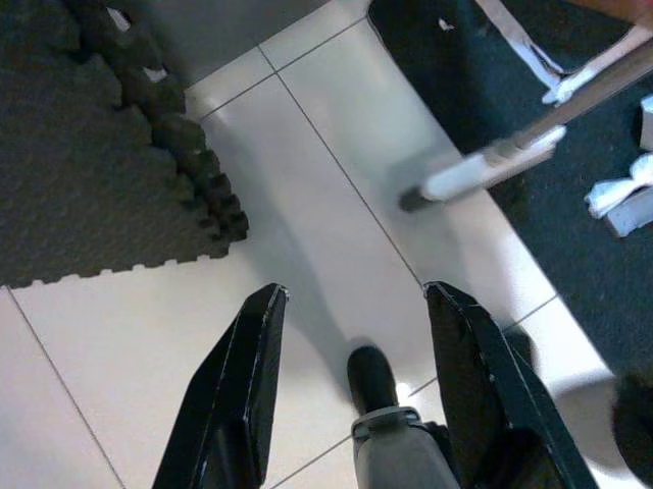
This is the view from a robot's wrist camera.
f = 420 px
The Euclidean distance from point (207, 380) to the pale floor tiles seen at (306, 254) measures 57 cm.
The estimated depth of the pale floor tiles seen at (306, 254) from the camera is 64 cm.
The z-distance from the camera to point (437, 231) is 64 cm.
Of point (207, 380) and point (400, 396), the shallower in depth is point (207, 380).
The direct distance between point (306, 18) and point (400, 396) works out to 63 cm.
The distance from the camera to point (306, 18) is 68 cm.
Measured point to point, point (41, 344) and point (278, 129) are 51 cm apart.
The distance from the camera to point (537, 98) is 65 cm.
